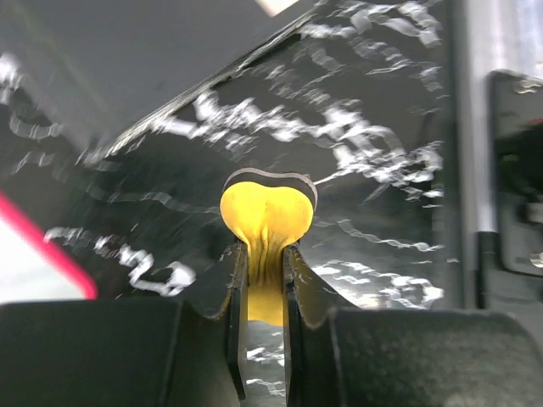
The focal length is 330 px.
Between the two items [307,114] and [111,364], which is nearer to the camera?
[111,364]

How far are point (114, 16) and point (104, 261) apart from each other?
0.204 m

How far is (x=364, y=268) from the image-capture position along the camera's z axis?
0.259 metres

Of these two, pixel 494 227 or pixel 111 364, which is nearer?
pixel 111 364

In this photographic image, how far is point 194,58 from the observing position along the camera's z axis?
27.4 cm

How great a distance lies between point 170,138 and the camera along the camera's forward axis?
259 mm

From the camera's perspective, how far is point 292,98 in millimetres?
289

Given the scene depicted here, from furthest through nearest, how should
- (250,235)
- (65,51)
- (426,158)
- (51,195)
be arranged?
(426,158)
(65,51)
(51,195)
(250,235)

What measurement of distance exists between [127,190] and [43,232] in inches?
2.41

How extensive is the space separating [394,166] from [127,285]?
0.234 meters

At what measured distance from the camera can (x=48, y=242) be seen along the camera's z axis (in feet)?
0.732

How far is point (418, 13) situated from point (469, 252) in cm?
25.2

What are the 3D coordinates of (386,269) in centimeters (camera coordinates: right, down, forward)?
(9.0, 5.0, 26.2)

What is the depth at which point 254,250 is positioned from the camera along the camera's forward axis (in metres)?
0.130

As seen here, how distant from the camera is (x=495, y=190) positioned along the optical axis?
293 mm

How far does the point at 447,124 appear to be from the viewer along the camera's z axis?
313 millimetres

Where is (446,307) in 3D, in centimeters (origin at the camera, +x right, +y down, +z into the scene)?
(14.0, 8.1, 26.3)

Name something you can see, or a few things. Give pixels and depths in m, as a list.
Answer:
- yellow eraser [267,208]: 0.125 m
- black marbled table [374,161]: 0.287 m
